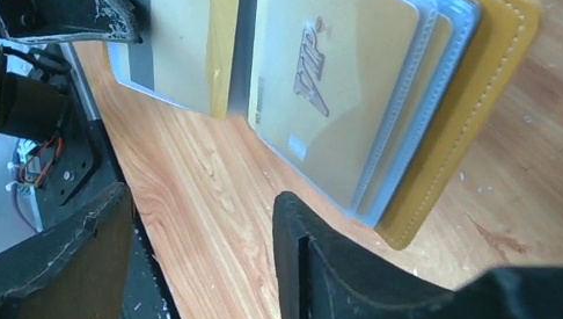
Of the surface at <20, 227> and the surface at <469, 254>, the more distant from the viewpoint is the surface at <20, 227>.
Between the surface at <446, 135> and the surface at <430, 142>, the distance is 0.5 centimetres.
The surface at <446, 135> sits 13.4 centimetres from the camera.
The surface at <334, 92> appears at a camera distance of 15.2 centimetres.
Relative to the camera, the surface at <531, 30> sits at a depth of 10.9 centimetres.
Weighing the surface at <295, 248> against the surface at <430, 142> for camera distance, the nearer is the surface at <295, 248>.
